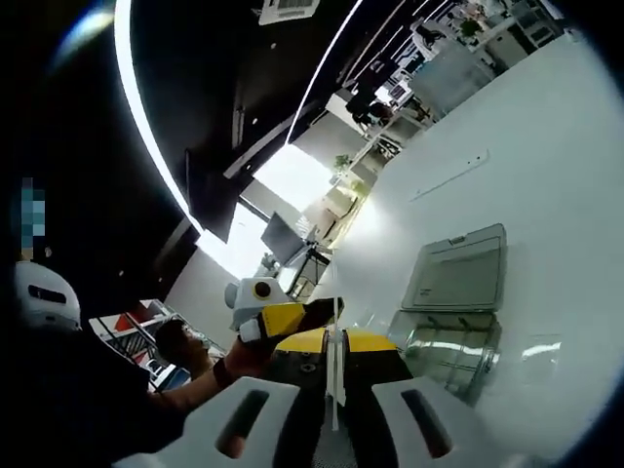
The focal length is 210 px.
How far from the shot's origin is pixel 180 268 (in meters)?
3.46

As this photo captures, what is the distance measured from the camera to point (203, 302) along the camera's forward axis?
343.5 cm

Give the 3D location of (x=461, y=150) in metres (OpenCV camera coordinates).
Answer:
(0.403, -0.261, 0.484)

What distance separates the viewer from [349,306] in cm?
52.9

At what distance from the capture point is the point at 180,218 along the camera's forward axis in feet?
10.63

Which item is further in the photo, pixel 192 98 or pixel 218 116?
pixel 218 116

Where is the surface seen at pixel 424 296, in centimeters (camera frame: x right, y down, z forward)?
(14.7, 9.1, 27.9)

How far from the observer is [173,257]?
345.7 cm

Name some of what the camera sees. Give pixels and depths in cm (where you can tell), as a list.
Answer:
- table (546, 175)
- dual guide fixture (450, 341): 21.4 cm
- divider (334, 361)

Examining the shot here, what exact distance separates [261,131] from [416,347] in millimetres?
5081

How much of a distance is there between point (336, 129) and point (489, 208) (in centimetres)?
630.1

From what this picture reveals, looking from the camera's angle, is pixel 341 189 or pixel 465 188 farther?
pixel 341 189

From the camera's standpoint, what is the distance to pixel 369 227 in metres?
0.80

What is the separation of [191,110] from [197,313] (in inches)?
144.32

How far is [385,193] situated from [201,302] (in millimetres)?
4082

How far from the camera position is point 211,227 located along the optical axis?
113.6 cm

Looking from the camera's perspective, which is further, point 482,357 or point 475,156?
point 475,156

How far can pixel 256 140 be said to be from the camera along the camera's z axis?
422.5 cm
